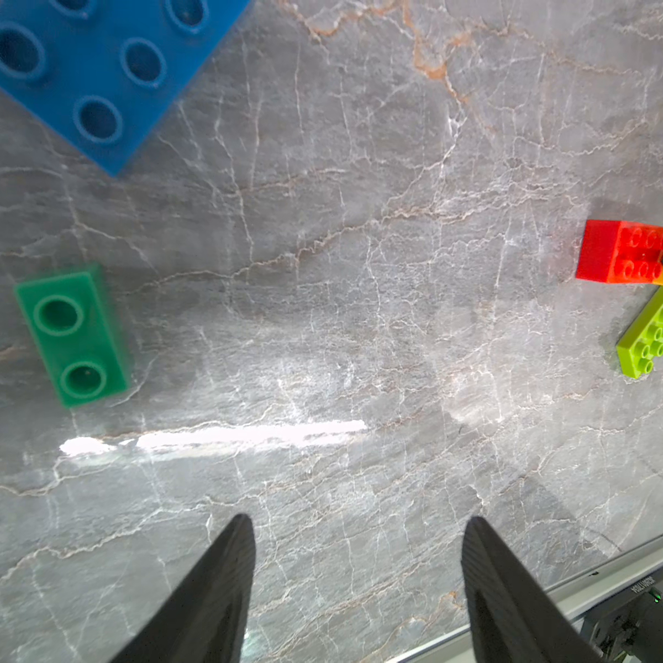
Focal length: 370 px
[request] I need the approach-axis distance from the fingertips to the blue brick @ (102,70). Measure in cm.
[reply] 3.6
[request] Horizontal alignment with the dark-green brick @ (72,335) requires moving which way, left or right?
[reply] left
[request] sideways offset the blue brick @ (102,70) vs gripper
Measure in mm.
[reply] 56 left
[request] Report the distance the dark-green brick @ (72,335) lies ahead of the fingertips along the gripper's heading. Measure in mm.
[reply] 19
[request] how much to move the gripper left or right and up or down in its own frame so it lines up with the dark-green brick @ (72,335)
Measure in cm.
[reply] 7.0 left and 4.5 up
